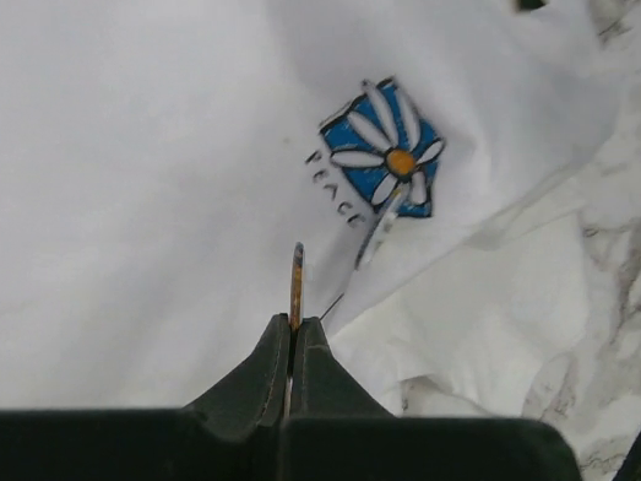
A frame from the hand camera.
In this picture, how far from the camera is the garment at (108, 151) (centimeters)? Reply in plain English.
Depth: 24 cm.
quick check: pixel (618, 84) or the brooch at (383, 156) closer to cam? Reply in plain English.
The brooch at (383, 156) sits closer.
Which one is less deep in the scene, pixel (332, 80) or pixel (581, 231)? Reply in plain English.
Pixel (332, 80), by the look of it.
